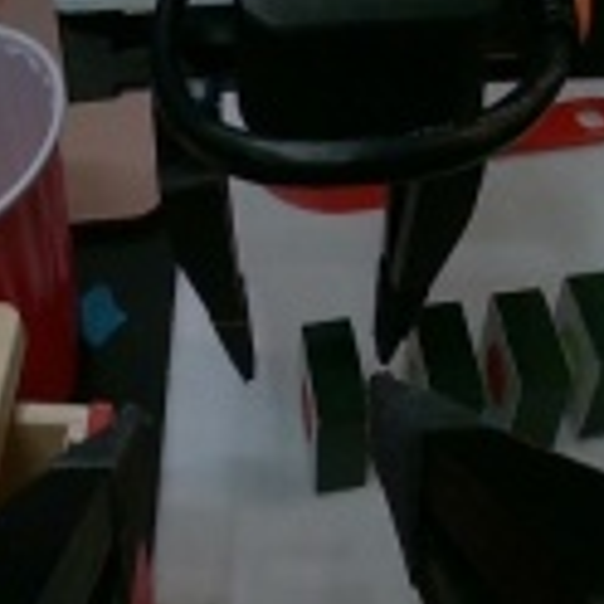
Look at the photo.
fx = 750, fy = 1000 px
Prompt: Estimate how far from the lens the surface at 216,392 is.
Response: It's about 317 millimeters away.

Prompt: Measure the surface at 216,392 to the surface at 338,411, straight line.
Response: That's roughly 70 millimeters.

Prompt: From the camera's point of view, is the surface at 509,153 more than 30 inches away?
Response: No.

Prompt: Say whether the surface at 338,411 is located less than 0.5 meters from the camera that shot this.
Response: Yes.

